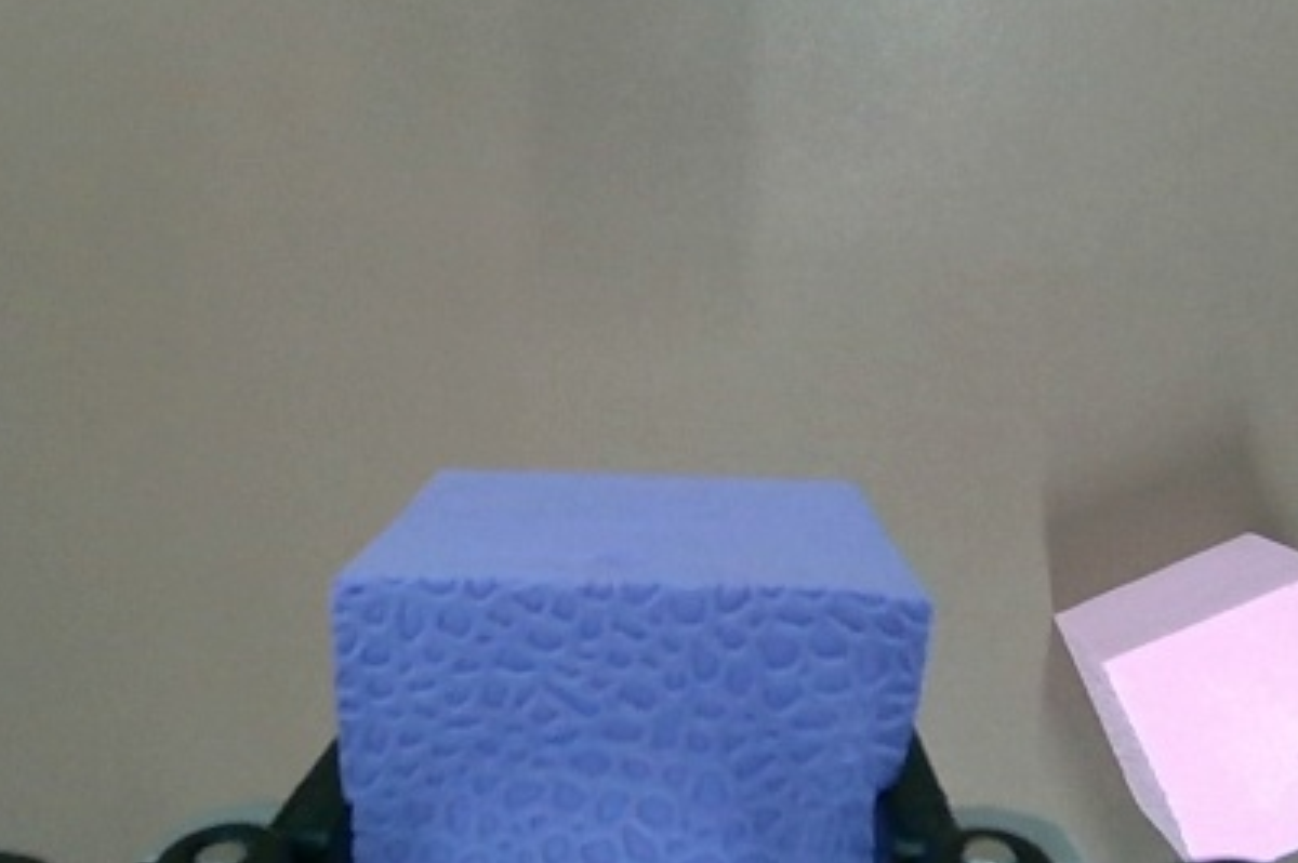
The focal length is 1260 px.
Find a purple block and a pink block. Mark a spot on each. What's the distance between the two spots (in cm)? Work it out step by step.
Purple block: at (627, 695), depth ≈ 12.7 cm
Pink block: at (1257, 721), depth ≈ 30.4 cm
Difference across the image ≈ 15.3 cm
Depth difference = 30.4 - 12.7 = 17.7 cm
Total distance = sqrt(difference across the image^2 + depth difference^2) = sqrt(15.3^2 + 17.7^2) = 23.4 cm
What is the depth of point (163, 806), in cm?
37.7
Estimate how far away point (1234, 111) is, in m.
0.369
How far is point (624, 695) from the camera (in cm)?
12.7
